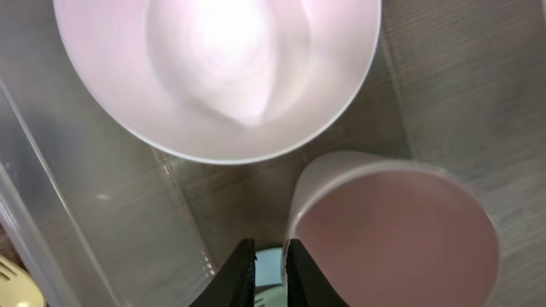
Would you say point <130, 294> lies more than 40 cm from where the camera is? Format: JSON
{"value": false}
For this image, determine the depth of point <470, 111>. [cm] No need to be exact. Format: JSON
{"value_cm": 19}
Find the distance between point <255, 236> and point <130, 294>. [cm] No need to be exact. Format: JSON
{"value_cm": 9}
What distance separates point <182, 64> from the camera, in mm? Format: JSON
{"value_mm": 155}
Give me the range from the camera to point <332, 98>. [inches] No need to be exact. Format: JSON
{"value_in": 5}
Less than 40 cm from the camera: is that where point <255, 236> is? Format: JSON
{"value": true}
